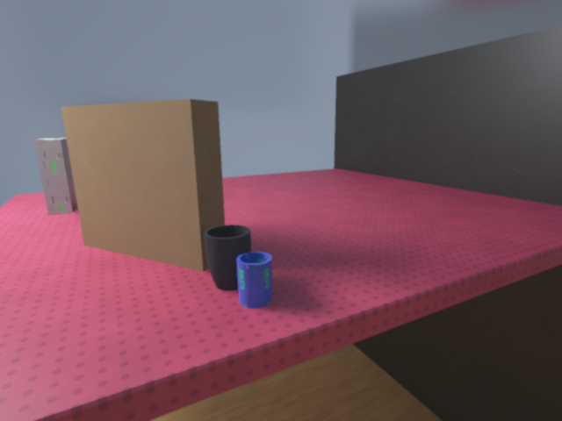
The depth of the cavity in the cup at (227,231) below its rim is 0.053 m.
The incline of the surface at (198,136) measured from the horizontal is 90 degrees.
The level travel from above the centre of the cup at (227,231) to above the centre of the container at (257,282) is 0.046 m.
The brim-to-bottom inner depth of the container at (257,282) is 0.039 m.
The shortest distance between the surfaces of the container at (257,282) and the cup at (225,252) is 0.006 m.
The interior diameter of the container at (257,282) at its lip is 0.027 m.
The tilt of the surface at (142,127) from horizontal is 90 degrees.
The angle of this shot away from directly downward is 76 degrees.
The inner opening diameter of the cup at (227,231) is 0.042 m.
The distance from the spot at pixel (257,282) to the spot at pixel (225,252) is 0.047 m.
